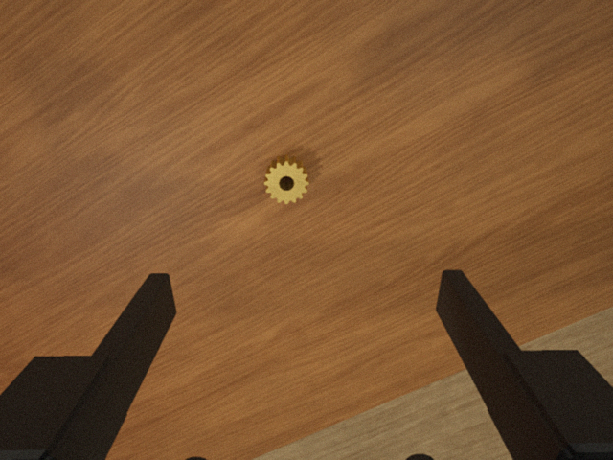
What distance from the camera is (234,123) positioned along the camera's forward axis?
242 mm

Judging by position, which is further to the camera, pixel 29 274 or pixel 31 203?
pixel 29 274

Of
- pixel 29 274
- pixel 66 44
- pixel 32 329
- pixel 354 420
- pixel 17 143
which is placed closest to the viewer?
pixel 66 44

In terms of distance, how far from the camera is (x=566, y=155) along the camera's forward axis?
0.263 meters

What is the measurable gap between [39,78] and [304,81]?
0.539 ft

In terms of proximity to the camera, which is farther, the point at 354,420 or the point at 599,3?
the point at 354,420

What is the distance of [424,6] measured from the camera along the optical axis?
8.56 inches

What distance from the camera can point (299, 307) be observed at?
311mm

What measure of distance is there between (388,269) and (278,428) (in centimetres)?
21.7

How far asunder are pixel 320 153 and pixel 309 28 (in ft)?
0.254

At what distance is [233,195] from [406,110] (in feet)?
0.442

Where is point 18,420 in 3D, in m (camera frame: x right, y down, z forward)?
(-0.054, 0.036, 0.068)

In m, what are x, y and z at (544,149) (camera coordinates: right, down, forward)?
(0.171, -0.058, 0.260)

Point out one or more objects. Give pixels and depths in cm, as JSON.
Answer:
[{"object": "gear", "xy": [286, 187], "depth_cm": 25.1}]

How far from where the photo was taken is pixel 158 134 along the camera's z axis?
24.3 cm

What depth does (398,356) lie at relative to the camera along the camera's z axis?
0.342 m

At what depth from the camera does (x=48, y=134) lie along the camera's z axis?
239 millimetres

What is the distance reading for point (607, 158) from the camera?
266mm
